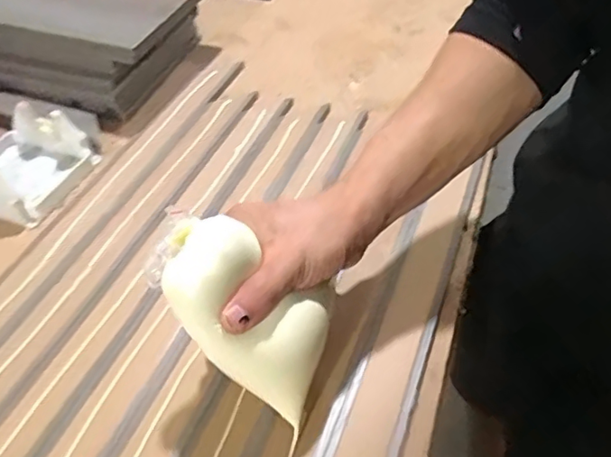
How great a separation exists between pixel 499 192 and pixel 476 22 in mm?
236

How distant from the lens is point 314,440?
0.379m

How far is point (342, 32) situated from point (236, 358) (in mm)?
548

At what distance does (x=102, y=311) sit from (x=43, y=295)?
0.058 m

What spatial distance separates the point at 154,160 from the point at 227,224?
27.6 centimetres

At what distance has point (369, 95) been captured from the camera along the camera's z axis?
26.36 inches

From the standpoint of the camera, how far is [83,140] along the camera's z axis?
0.590m

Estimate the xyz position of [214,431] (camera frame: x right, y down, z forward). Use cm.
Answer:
(-6.2, 13.9, 38.9)

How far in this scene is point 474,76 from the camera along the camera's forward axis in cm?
39.4

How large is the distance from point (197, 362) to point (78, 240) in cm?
18.1

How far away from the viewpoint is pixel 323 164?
22.77 inches

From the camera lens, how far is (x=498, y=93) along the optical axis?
0.391m

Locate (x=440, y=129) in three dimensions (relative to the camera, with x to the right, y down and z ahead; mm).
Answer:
(95, -69, 394)

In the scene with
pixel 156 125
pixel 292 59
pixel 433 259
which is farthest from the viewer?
pixel 292 59

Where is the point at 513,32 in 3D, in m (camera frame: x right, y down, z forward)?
(0.145, -0.136, 0.390)

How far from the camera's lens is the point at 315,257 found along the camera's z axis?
0.363 meters

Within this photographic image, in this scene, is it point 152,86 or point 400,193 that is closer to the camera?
point 400,193

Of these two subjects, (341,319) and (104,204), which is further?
(104,204)

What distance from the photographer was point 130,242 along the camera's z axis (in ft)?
1.677

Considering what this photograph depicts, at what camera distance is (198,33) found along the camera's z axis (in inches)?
30.34

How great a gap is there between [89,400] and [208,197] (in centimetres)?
21.3

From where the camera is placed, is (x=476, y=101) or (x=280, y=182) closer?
(x=476, y=101)

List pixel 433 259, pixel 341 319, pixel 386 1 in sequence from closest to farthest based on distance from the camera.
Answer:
pixel 341 319 → pixel 433 259 → pixel 386 1
